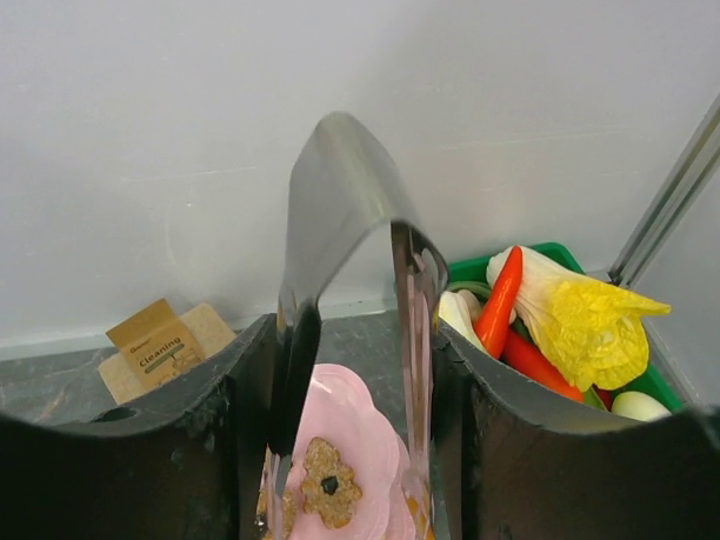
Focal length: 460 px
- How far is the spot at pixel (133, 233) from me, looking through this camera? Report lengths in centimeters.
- Close to 52 cm.
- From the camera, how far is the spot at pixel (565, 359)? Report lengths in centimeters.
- 47 cm, roughly.
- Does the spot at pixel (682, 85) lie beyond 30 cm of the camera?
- Yes
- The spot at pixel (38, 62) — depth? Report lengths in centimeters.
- About 37 cm from the camera.
